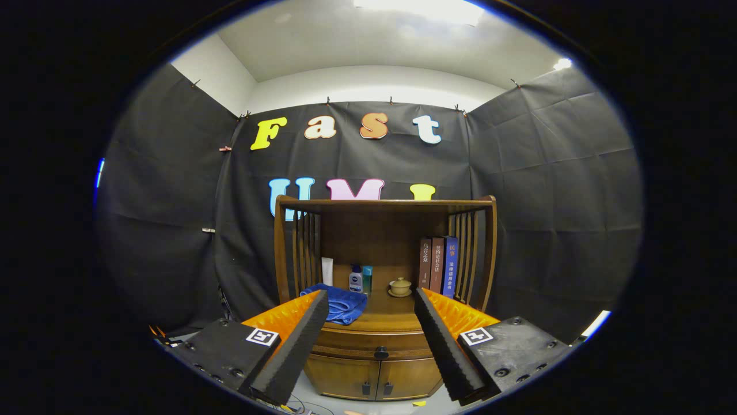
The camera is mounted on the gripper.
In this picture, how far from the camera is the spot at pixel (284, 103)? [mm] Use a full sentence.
The z-distance from the camera to the spot at pixel (284, 103) is 1307 mm.
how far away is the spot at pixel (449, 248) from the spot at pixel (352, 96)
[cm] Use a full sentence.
The 3D distance between the spot at pixel (352, 96) and the spot at pixel (449, 248) comes to 159.2 cm.
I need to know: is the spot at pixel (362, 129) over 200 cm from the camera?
no
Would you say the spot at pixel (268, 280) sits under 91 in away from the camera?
yes
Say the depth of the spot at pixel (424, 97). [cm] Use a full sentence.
In this image, the depth of the spot at pixel (424, 97) is roughly 134.6 cm.
